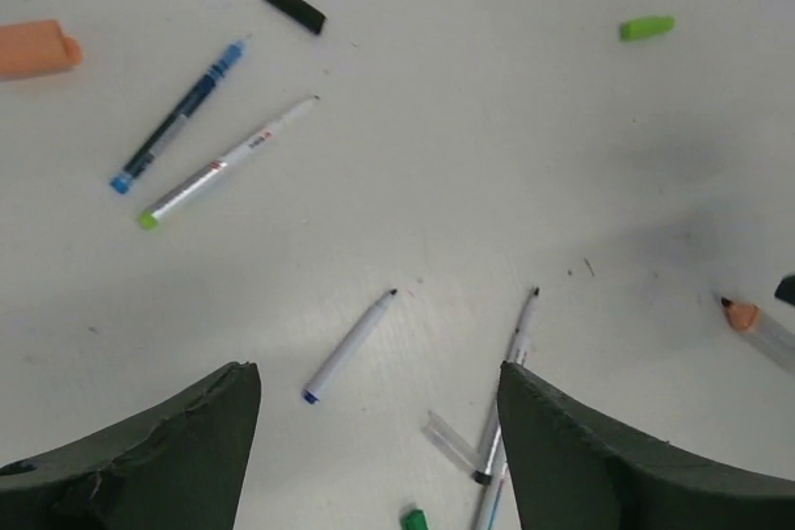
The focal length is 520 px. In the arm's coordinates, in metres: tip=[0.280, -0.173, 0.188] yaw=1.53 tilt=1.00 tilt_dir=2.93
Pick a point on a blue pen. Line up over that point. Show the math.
Blue pen: at (179, 117)
Where the gripper would land: (305, 366)
Offset right in the picture ≈ -0.078 m
Offset up in the picture ≈ 0.141 m
Picture right, in the arm's axes = (cos(yaw), sin(yaw)) = (cos(1.53), sin(1.53)) = (0.041, 0.999)
Picture up, in the arm's axes = (-sin(yaw), cos(yaw)) = (-0.999, 0.041)
Move = offset right · picture right + offset up · picture up = -0.078 · (0.041, 0.999) + 0.141 · (-0.999, 0.041) = (-0.144, -0.072) m
Target = tip + move = (0.280, -0.173) + (-0.144, -0.072) = (0.136, -0.245) m
Length of the move = √((-0.144)² + (-0.072)²) = 0.161 m
Lined up before moving (within 0.02 m)? 0.161 ≥ 0.02, so no
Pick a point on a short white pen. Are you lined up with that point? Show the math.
Short white pen: at (349, 346)
Where the gripper would land: (305, 366)
Offset right in the picture ≈ 0.026 m
Offset up in the picture ≈ 0.012 m
Picture right, in the arm's axes = (cos(yaw), sin(yaw)) = (cos(1.53), sin(1.53)) = (0.041, 0.999)
Picture up, in the arm's axes = (-sin(yaw), cos(yaw)) = (-0.999, 0.041)
Move = offset right · picture right + offset up · picture up = 0.026 · (0.041, 0.999) + 0.012 · (-0.999, 0.041) = (-0.011, 0.026) m
Target = tip + move = (0.280, -0.173) + (-0.011, 0.026) = (0.269, -0.147) m
Length of the move = √((-0.011)² + 0.026²) = 0.028 m
Lined up (within 0.02 m)? 0.028 ≥ 0.02, so no
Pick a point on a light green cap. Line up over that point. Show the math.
Light green cap: at (647, 28)
Where the gripper would land: (305, 366)
Offset right in the picture ≈ 0.241 m
Offset up in the picture ≈ 0.248 m
Picture right, in the arm's axes = (cos(yaw), sin(yaw)) = (cos(1.53), sin(1.53)) = (0.041, 0.999)
Picture up, in the arm's axes = (-sin(yaw), cos(yaw)) = (-0.999, 0.041)
Move = offset right · picture right + offset up · picture up = 0.241 · (0.041, 0.999) + 0.248 · (-0.999, 0.041) = (-0.238, 0.251) m
Target = tip + move = (0.280, -0.173) + (-0.238, 0.251) = (0.042, 0.078) m
Length of the move = √((-0.238)² + 0.251²) = 0.346 m
Lined up before moving (within 0.02 m)? 0.346 ≥ 0.02, so no
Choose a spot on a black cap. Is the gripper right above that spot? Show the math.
Black cap: at (294, 9)
Where the gripper would land: (305, 366)
Offset right in the picture ≈ -0.015 m
Offset up in the picture ≈ 0.218 m
Picture right, in the arm's axes = (cos(yaw), sin(yaw)) = (cos(1.53), sin(1.53)) = (0.041, 0.999)
Picture up, in the arm's axes = (-sin(yaw), cos(yaw)) = (-0.999, 0.041)
Move = offset right · picture right + offset up · picture up = -0.015 · (0.041, 0.999) + 0.218 · (-0.999, 0.041) = (-0.218, -0.006) m
Target = tip + move = (0.280, -0.173) + (-0.218, -0.006) = (0.062, -0.179) m
Length of the move = √((-0.218)² + (-0.006)²) = 0.218 m
Lined up (within 0.02 m)? 0.218 ≥ 0.02, so no
